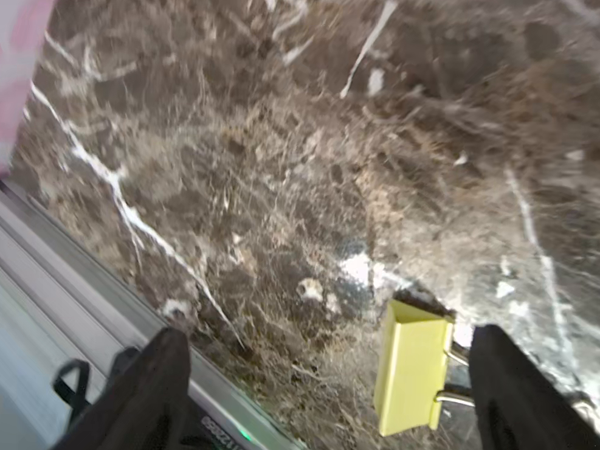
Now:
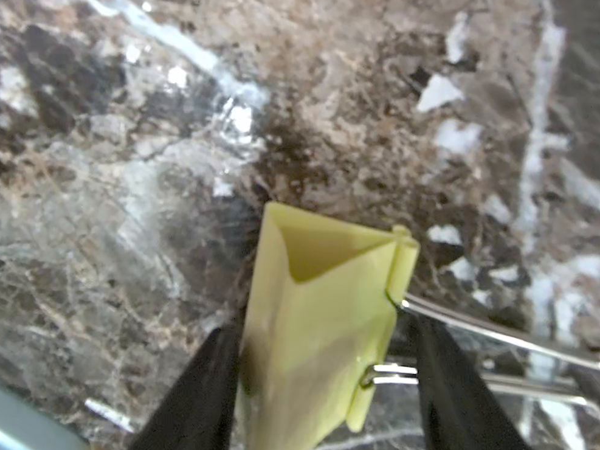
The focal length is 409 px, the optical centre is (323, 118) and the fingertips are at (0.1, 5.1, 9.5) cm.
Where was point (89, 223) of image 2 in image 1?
[362, 363]
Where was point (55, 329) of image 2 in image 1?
[348, 424]
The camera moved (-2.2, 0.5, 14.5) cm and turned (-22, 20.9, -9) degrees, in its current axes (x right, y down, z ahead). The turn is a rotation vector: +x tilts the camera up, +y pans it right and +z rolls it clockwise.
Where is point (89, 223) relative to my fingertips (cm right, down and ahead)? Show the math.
Same point in image 1: (362, 363)
Lens distortion: small
With the camera's turn undone = (362, 363) rotated by (22, -20.9, 9) degrees = (189, 179)
Parallax in x = 189 - 89 = 100 px
Pixels from centre = 189 - 323 = -134 px
Depth = (focal length · move right - pixels from centre · move ahead) / parallax = (409 · (-2.2) - (-134) · 14.5) / 100 = (-899.8 - (-1943)) / 100 = 1043.2 / 100 = 10.4 cm
Right of the camera ≈ -6.0 cm
Down from the camera ≈ 2.5 cm
From the fingertips = (right, down, depth) - fingertips = (-6.0, 2.5, 10.4) - (0.1, 5.1, 9.5) = (-6.1, -2.6, 0.9) cm
Would closing now pinch that exact spot? no
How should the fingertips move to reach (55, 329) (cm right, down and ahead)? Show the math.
Same point in image 1: (348, 424)
Lens distortion: small
With the camera's turn undone = (348, 424) rotated by (22, -20.9, 9) degrees = (171, 225)
Parallax in x = 171 - 55 = 116 px
Pixels from centre = 171 - 323 = -152 px
Depth = (focal length · move right - pixels from centre · move ahead) / parallax = (409 · (-2.2) - (-152) · 14.5) / 116 = (-899.8 - (-2204)) / 116 = 1304.2 / 116 = 11.2 cm
Right of the camera ≈ -7.4 cm
Down from the camera ≈ 5.4 cm
From the fingertips = (right, down, depth) - fingertips = (-7.4, 5.4, 11.2) - (0.1, 5.1, 9.5) = (-7.5, 0.3, 1.7) cm
Would closing now pinch that exact spot? no
